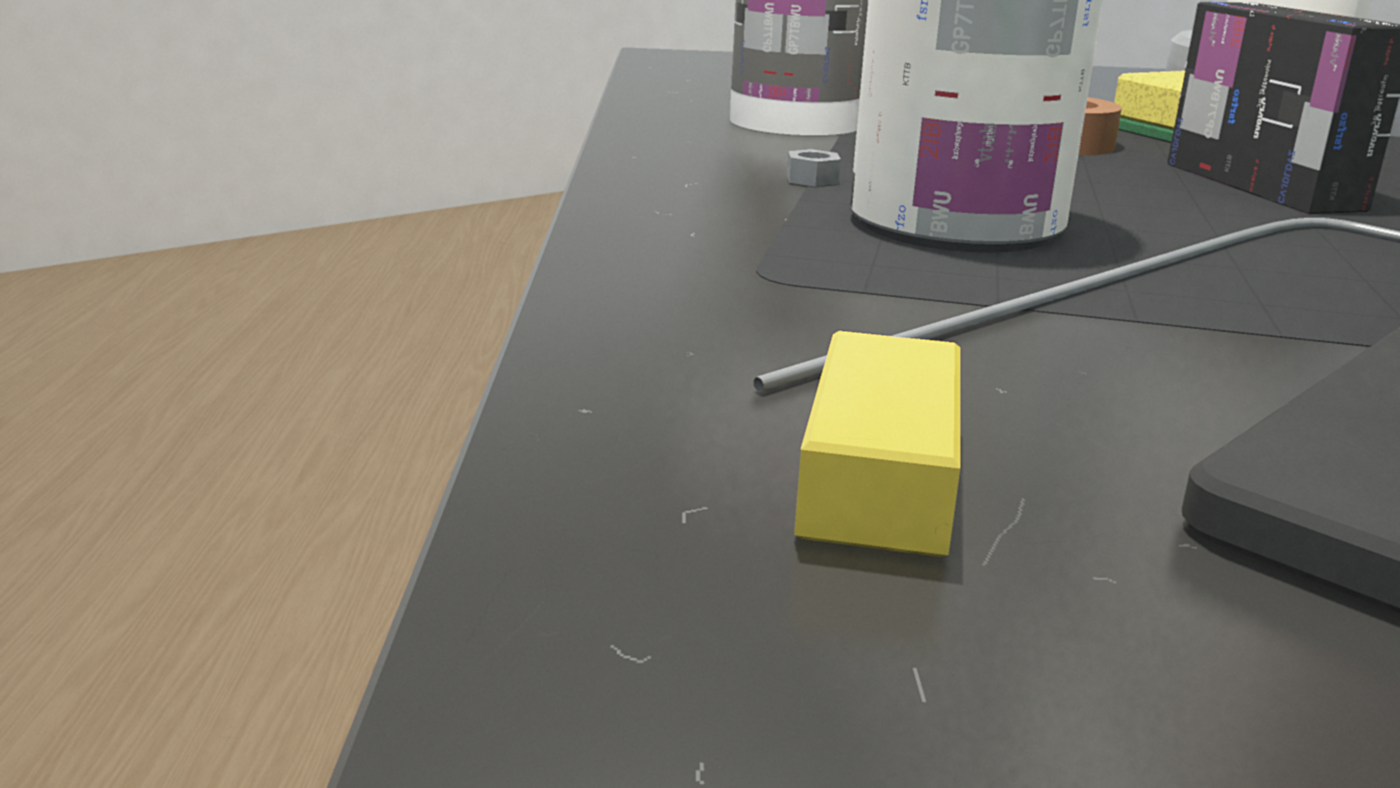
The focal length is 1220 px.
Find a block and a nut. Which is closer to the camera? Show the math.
Block: pixel (883, 446), depth ≈ 21.0 cm
Nut: pixel (813, 168), depth ≈ 46.7 cm
Depths: 21.0 < 46.7
Answer: block
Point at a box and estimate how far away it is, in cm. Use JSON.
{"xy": [1288, 104], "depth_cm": 46.6}
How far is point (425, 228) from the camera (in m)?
3.457
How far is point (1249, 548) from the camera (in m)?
0.216
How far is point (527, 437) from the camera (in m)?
0.253
